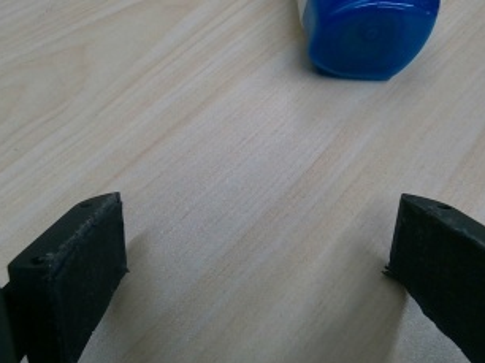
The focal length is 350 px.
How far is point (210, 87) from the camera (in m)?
0.139
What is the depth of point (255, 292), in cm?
10.1
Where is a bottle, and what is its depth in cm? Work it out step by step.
Location: (366, 34)
Endpoints: (308, 40), (425, 40)
Apparent size = 425 - 308 = 117 px
Actual size: about 4.1 cm
Distance = focal length * actual size / apparent size = 350 * 4.1 / 117 = 12.3 cm
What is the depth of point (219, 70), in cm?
14.3
